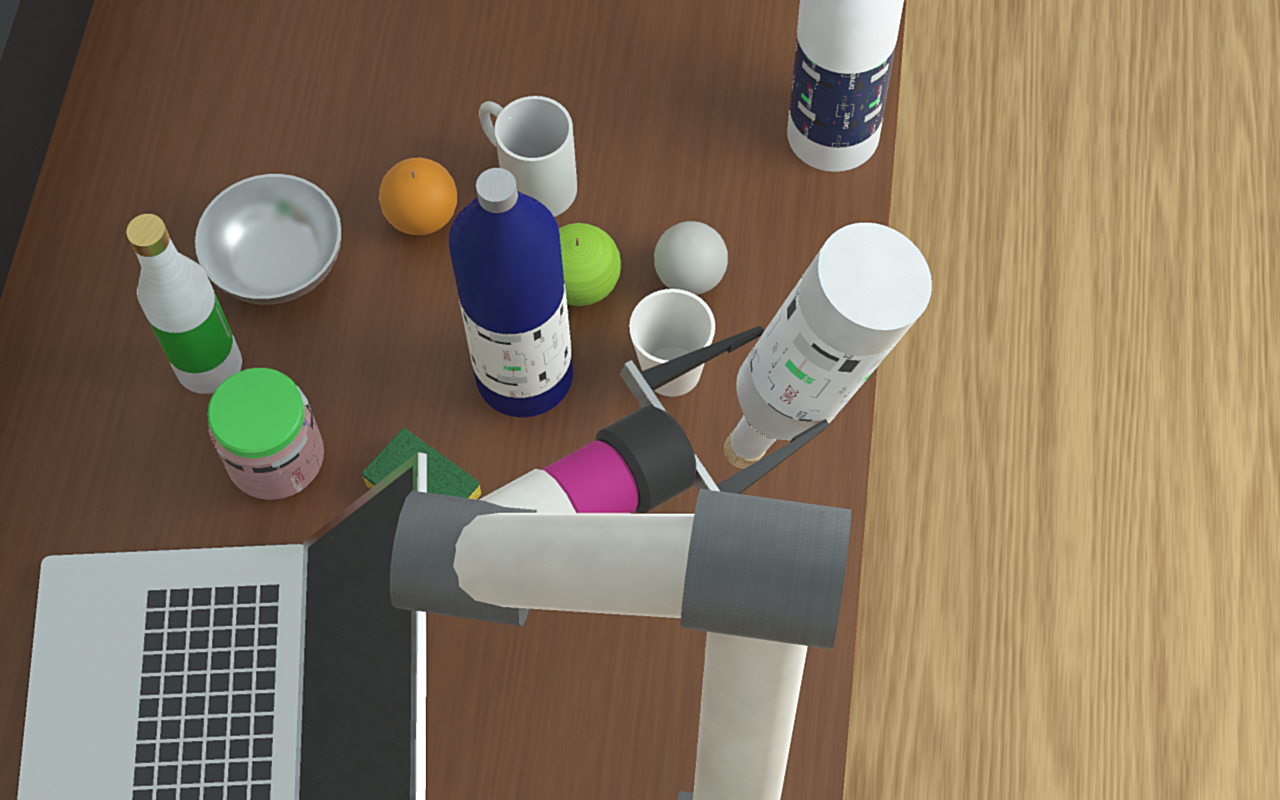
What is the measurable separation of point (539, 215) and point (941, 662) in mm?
1080

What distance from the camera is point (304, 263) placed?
5.760 ft

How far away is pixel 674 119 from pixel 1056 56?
3.615 ft

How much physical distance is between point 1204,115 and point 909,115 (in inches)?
16.43

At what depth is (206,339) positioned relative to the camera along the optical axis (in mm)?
1625

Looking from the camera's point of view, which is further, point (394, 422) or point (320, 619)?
point (394, 422)

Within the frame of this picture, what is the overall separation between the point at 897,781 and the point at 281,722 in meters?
0.959

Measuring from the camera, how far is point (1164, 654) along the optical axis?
2.341 meters

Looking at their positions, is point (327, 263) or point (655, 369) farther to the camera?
point (327, 263)

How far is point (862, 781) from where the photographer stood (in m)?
2.276

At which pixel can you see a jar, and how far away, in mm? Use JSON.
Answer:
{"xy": [265, 433], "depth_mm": 1575}

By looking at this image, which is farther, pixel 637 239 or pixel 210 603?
pixel 637 239

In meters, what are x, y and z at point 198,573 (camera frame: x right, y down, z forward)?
(-0.375, 0.147, 1.613)

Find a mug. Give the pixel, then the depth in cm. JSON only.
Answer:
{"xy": [535, 138], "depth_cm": 177.6}

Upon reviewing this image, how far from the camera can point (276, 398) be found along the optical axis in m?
1.590

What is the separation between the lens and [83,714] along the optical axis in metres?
1.559

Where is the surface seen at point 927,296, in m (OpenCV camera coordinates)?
(0.183, -0.066, 1.209)

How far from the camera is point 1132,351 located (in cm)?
252.9

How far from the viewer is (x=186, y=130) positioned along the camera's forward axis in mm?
1828
